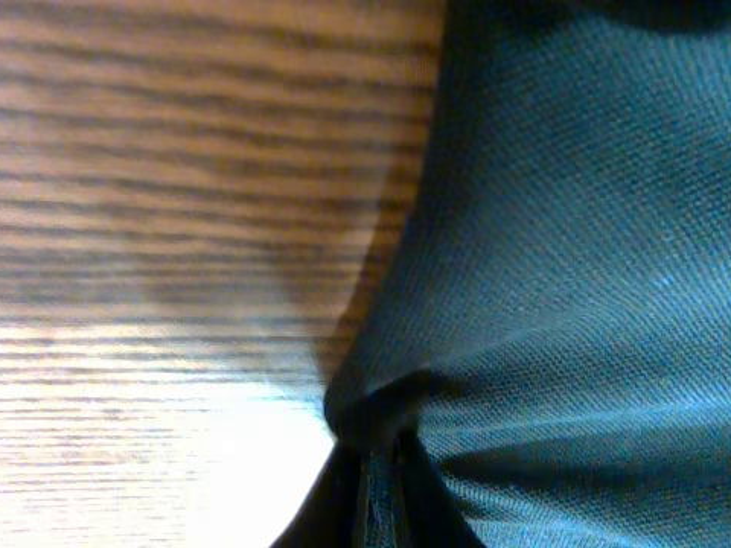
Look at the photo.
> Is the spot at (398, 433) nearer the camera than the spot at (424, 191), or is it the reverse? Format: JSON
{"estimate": "spot at (424, 191)"}
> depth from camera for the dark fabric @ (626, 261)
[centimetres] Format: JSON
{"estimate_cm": 7.2}
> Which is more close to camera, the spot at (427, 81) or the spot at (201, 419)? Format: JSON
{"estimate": "spot at (427, 81)"}
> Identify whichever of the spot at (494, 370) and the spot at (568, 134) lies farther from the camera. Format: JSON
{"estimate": "spot at (494, 370)"}
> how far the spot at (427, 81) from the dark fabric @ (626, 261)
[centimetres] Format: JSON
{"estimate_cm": 4.1}
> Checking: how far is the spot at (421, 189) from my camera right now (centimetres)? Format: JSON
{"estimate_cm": 6.5}
